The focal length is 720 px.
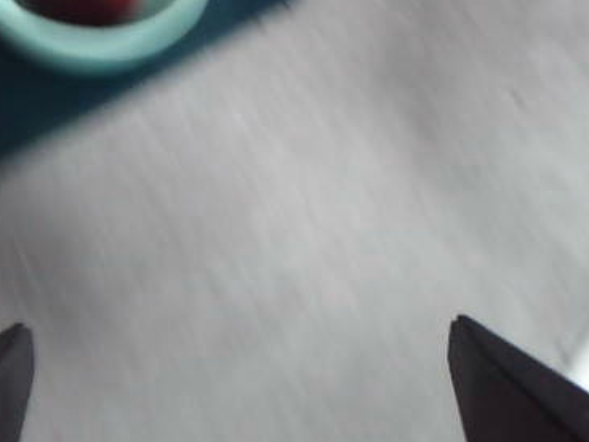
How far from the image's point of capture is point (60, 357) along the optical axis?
30.8 cm

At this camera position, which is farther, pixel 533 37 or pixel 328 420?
pixel 533 37

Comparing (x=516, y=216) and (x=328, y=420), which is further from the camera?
(x=516, y=216)

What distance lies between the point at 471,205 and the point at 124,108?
21.1 cm

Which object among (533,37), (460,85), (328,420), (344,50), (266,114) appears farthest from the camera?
(533,37)

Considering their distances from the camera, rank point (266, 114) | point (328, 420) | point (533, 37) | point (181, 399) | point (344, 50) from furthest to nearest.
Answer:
point (533, 37) → point (344, 50) → point (266, 114) → point (328, 420) → point (181, 399)

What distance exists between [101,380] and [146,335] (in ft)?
0.089

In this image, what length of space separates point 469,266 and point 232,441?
0.172 metres

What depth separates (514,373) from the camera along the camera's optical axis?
10.3cm

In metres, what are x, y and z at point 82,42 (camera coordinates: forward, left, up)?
(0.305, 0.092, 0.077)

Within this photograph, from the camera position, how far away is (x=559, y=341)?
0.434m

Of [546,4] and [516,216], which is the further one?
[546,4]

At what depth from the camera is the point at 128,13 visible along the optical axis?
1.118 feet

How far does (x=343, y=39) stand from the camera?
17.14 inches

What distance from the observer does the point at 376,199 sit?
408 millimetres

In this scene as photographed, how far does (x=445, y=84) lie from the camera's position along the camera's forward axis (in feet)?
1.512

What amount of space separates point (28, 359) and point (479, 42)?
0.427 meters

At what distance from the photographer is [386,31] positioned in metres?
0.453

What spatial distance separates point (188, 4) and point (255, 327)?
15.6 cm

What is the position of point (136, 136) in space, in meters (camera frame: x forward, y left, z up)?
(0.355, 0.078, 0.042)

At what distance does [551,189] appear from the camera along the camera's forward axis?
18.60 inches

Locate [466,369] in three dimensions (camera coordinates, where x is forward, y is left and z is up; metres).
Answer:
(0.117, -0.026, -0.023)

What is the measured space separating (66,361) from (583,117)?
0.378 meters
